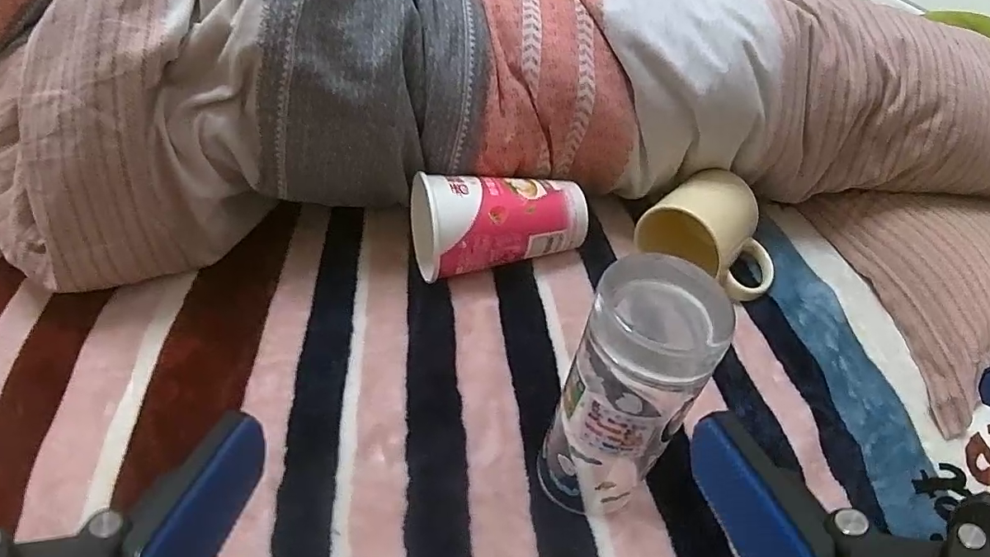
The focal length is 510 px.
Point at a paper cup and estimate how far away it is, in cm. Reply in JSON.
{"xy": [469, 224], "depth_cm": 34.7}
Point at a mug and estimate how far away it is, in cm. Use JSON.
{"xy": [708, 220], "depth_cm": 35.1}
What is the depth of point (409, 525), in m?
0.235
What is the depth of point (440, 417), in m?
0.289
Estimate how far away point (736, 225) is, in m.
0.370
